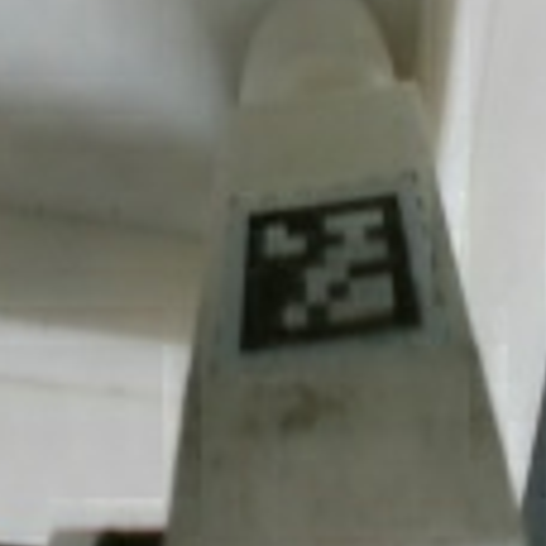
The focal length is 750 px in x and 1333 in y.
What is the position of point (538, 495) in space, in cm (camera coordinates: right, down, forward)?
(6.6, 3.1, 18.7)

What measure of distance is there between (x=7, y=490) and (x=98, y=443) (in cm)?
1.8

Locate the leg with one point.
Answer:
(347, 375)

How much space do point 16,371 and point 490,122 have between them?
0.291 feet

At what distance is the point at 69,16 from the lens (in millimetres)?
149

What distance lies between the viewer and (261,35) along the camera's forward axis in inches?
5.69

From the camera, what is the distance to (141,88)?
15.4 cm

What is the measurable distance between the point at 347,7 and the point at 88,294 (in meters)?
0.058

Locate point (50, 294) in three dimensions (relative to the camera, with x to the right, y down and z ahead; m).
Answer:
(-0.041, 0.002, 0.145)

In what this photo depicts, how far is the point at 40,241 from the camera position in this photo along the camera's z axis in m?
0.153

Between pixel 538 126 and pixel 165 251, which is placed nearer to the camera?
pixel 538 126

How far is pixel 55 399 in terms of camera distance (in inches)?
5.65

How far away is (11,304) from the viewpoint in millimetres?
142

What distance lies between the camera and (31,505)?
0.490 feet

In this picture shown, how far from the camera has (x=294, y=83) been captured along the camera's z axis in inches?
4.97

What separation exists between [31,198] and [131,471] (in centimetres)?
3.9

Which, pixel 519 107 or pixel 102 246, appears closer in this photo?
pixel 519 107
